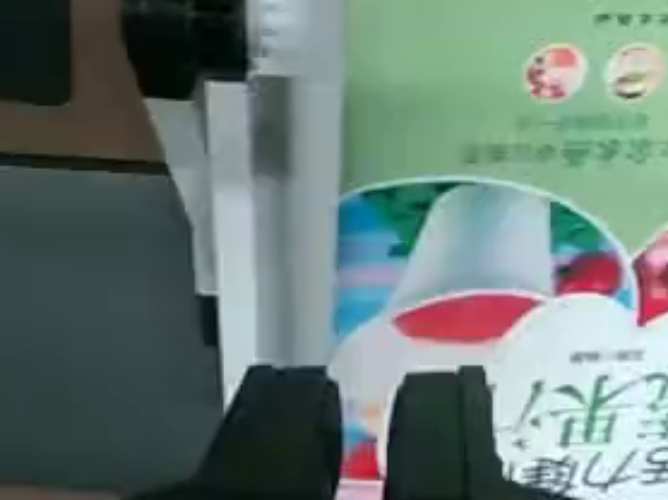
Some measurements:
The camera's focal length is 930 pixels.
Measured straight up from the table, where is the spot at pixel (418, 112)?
Its height is 6.5 inches.

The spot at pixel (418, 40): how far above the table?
It's 6.5 inches up.

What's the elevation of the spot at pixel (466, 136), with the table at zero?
Its height is 6.4 inches.

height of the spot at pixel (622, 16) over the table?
It's 6.0 inches up.

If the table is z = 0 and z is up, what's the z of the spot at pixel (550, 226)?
Its height is 6.1 inches.

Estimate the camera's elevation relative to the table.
The camera is at 14.6 inches.

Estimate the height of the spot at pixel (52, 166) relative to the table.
It's 0.0 inches up.

